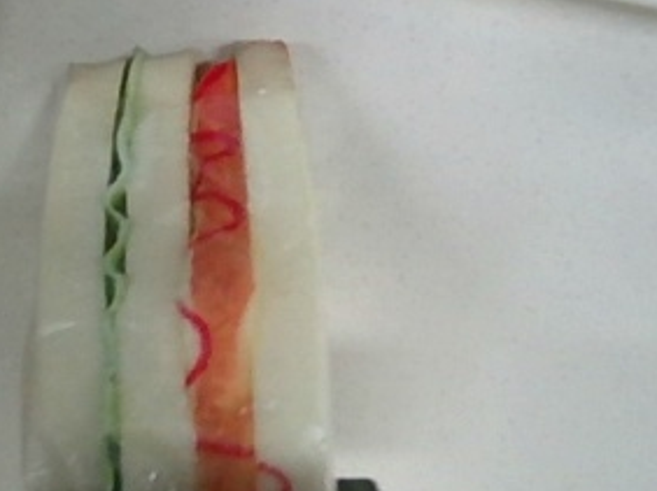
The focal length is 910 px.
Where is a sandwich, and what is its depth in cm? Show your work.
Location: (178, 357)
Endpoints: (29, 380), (327, 372)
Apparent size = sqrt((327 - 29)^2 + (380 - 372)^2) = 298 px
Real size: about 5.1 cm
Distance from the camera = focal length * real size / apparent size = 910 * 5.1 / 298 = 15.6 cm
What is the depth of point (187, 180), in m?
0.175
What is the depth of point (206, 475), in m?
0.143
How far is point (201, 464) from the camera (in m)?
0.144
